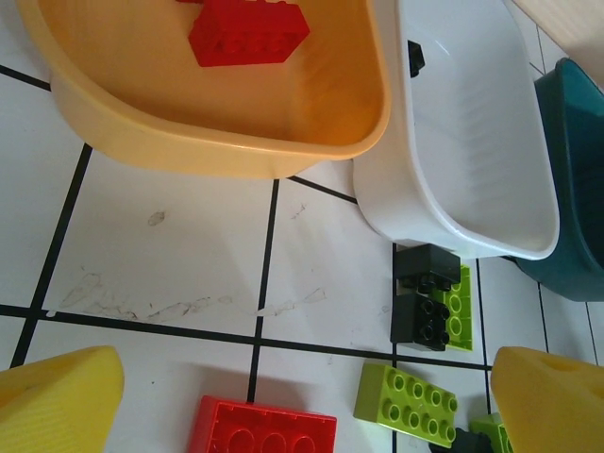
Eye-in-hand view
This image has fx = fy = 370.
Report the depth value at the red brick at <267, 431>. 16.4 cm
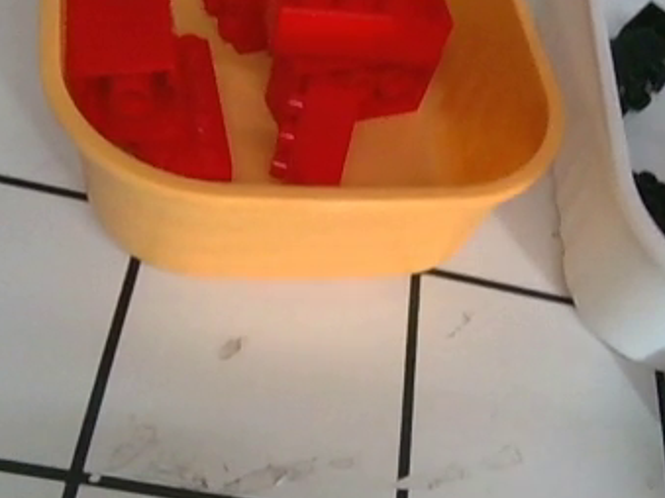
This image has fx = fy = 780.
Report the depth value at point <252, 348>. 26.0 cm
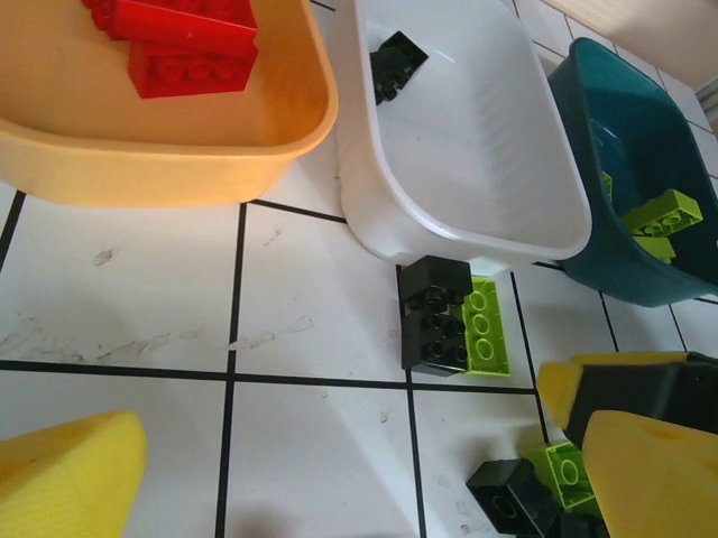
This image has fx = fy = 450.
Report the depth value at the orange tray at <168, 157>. 16.6 cm
